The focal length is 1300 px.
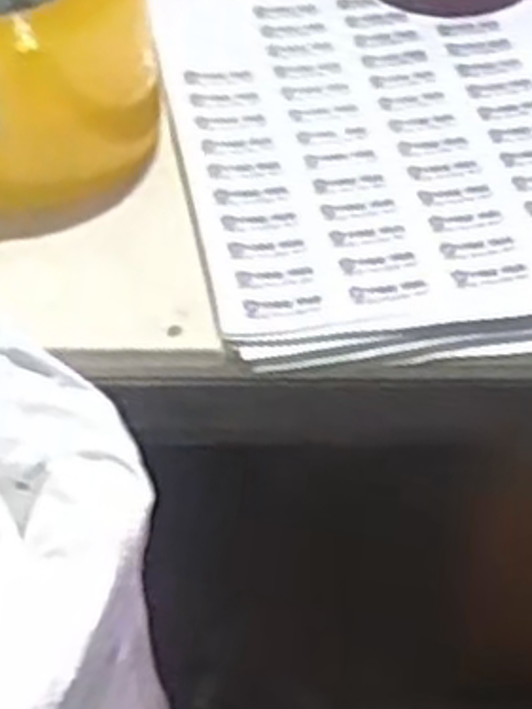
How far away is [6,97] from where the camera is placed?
630mm

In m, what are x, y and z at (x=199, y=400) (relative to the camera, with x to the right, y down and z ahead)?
(-0.031, 0.022, 0.618)

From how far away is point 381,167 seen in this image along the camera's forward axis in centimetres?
64.6

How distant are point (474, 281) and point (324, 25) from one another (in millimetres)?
223

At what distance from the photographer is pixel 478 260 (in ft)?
1.95

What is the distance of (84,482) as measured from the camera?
47.1 cm

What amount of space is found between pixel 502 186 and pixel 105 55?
0.694 feet

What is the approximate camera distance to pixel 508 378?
0.58 meters

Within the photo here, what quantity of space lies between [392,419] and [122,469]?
0.17 m

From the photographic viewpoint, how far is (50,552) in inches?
17.84

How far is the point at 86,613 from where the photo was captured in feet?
1.41

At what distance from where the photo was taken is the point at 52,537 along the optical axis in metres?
0.46

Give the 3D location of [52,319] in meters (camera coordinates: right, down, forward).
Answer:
(-0.098, -0.016, 0.612)

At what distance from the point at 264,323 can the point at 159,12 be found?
25.2cm

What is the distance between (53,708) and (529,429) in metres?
0.29

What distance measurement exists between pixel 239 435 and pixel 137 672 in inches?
5.98

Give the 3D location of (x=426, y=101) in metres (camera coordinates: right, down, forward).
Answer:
(0.085, -0.134, 0.683)

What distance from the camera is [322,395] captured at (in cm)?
59.7
